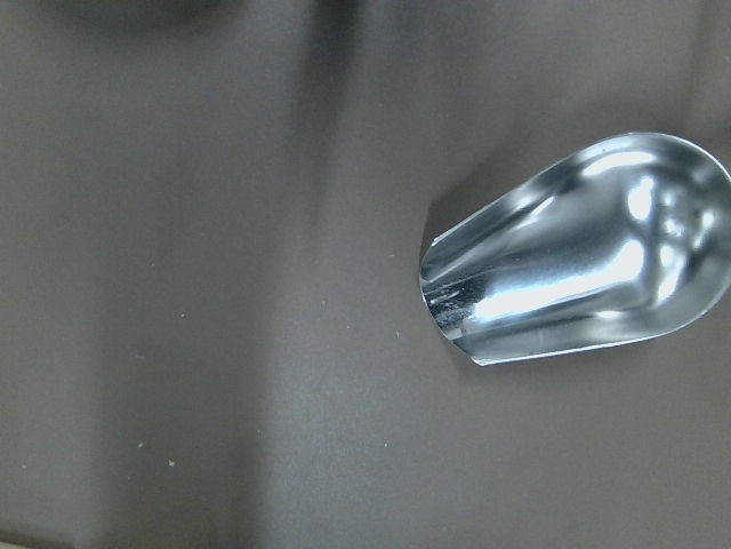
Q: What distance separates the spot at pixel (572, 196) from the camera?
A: The spot at pixel (572, 196) lies at roughly 25.8 centimetres from the camera.
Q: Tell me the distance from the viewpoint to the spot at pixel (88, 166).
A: The camera sees the spot at pixel (88, 166) at a depth of 26.8 centimetres.
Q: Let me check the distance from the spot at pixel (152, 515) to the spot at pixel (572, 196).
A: Measured point to point, the spot at pixel (152, 515) and the spot at pixel (572, 196) are 28.0 centimetres apart.
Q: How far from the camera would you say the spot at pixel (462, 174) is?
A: In this image, the depth of the spot at pixel (462, 174) is roughly 27.6 centimetres.
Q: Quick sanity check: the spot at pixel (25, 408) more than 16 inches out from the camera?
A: No
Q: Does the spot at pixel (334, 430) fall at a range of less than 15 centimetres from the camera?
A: No
